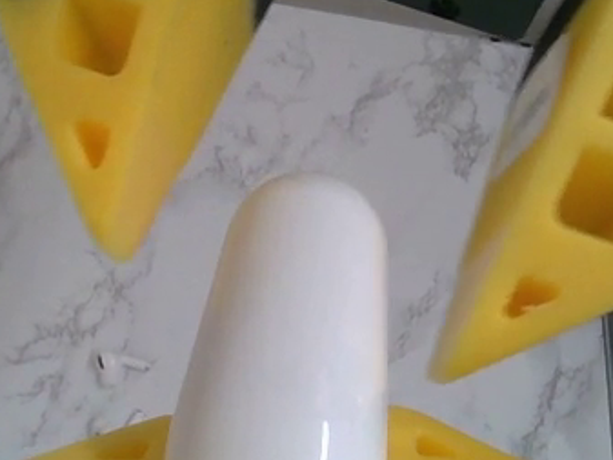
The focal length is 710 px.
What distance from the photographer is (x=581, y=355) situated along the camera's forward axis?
47.2 cm

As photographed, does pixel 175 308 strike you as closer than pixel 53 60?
No

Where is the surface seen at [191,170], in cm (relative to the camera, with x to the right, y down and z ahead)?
(-8.8, -4.6, 54.0)

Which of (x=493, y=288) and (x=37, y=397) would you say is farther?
(x=37, y=397)

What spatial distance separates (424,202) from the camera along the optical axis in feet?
1.778

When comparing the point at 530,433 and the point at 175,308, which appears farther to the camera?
the point at 175,308

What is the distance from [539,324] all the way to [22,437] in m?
0.385

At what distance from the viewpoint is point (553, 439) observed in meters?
0.433

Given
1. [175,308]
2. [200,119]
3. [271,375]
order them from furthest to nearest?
[175,308] → [200,119] → [271,375]

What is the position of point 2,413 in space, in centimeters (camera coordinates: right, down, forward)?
(-18.0, 10.9, 40.9)

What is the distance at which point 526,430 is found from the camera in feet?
1.430

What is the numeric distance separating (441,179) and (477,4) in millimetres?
423

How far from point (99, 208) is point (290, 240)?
0.027m

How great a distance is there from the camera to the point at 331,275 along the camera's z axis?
0.076 m

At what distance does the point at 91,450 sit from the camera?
0.240 ft

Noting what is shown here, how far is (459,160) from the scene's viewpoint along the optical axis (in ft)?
1.875

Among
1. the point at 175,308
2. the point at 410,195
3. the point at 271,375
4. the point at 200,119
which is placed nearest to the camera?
the point at 271,375

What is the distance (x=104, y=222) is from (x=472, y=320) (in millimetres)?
48

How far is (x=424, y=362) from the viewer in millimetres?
457

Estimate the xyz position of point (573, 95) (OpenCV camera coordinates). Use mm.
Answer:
(31, -15, 83)

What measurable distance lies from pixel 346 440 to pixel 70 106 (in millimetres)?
55

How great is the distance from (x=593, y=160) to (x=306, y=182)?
3.4 cm

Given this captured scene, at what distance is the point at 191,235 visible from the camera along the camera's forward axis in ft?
1.648
